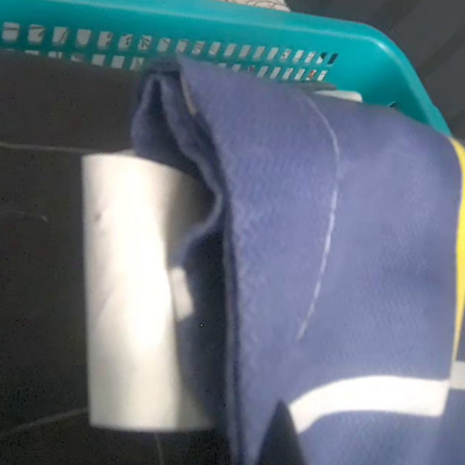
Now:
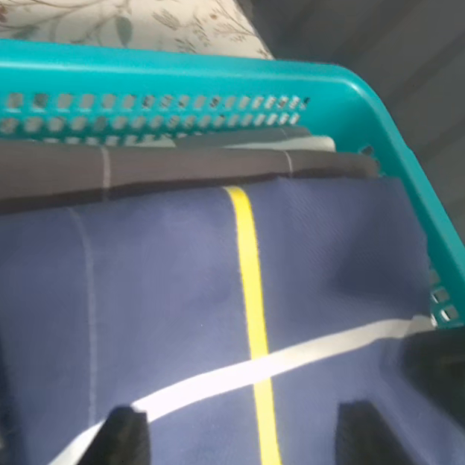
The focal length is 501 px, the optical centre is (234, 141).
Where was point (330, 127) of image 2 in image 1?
[358, 84]
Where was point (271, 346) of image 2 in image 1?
moved
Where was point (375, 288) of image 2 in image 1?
moved
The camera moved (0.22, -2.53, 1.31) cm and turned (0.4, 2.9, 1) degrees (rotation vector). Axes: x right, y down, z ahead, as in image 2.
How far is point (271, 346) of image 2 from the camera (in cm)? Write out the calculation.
In image 1: it moved, so can't triangulate
Estimated depth: about 19.1 cm
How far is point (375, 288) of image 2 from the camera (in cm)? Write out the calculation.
In image 1: it moved, so can't triangulate
Estimated depth: about 22.3 cm
